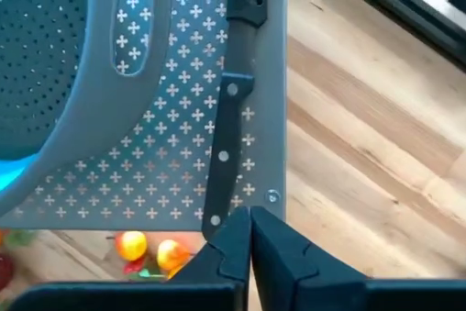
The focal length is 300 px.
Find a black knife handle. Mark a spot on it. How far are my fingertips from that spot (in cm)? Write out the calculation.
Where the fingertips would meet: pixel (254, 216), depth ≈ 10.9 cm
Black knife handle: pixel (236, 83), depth ≈ 17.9 cm
Forward = object depth − fingertip depth = 17.9 − 10.9 = 7.0 cm
Right of the fingertips ≈ -0.4 cm
Down from the fingertips ≈ -6.8 cm
Straight-line distance = √(forward² + right² + down²) = √(7.0² + (-0.4)² + (-6.8)²) = 9.8 cm
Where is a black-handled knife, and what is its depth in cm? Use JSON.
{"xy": [247, 14], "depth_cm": 17.3}
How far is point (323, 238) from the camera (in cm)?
32.6
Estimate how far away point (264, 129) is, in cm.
18.5
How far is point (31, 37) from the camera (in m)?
0.18
